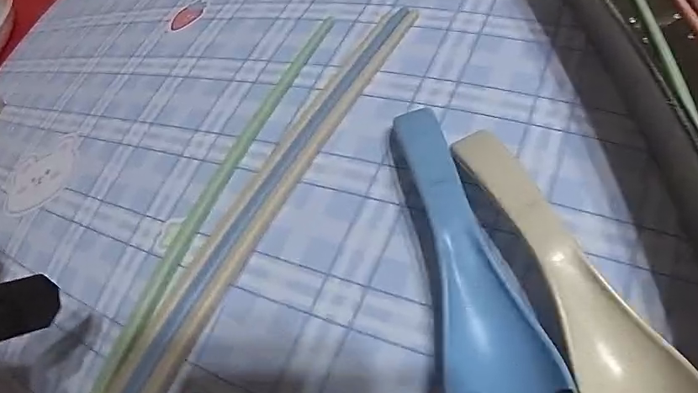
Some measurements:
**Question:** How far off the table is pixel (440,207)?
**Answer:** 2 centimeters.

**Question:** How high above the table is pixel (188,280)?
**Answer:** 0 centimeters.

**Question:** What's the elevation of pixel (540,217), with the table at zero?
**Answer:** 2 centimeters.

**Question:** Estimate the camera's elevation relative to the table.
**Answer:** 16 centimeters.

